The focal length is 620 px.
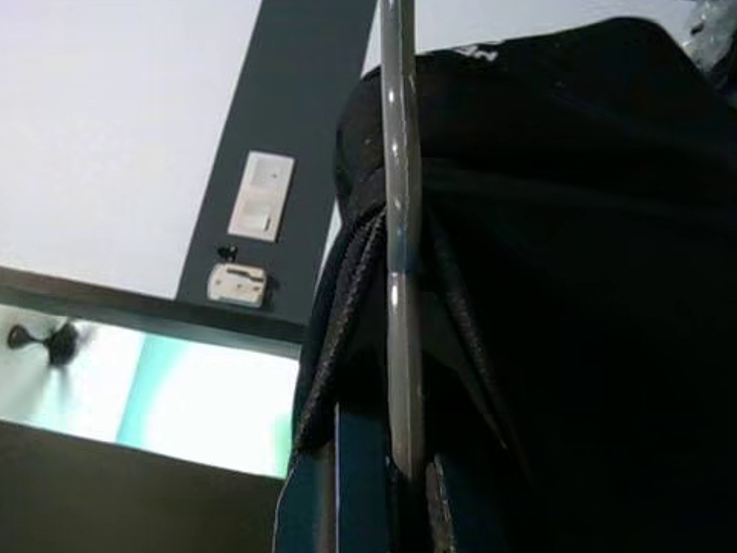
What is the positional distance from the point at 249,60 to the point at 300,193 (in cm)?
27.5

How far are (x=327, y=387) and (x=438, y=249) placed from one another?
0.027 meters

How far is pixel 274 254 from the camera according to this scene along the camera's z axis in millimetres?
964

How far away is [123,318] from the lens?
3.192 ft

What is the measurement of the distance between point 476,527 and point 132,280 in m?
0.974

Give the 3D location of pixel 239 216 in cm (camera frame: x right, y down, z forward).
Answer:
(-20.8, -9.7, 98.5)

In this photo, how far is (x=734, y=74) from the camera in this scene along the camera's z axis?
3.091 feet

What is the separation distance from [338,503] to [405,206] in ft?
0.130

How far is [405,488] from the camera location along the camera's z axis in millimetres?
70

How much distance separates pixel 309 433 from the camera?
0.076 m

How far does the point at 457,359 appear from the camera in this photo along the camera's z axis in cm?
8.5

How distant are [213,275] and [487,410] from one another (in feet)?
2.992

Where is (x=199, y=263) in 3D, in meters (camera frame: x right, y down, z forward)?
(-0.267, -0.020, 0.963)

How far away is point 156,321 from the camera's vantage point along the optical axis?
960 mm

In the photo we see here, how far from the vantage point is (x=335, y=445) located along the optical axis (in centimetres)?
7.3

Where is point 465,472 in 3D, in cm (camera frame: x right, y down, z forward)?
(1.1, 2.3, 7.2)

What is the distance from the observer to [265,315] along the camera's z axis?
935 millimetres
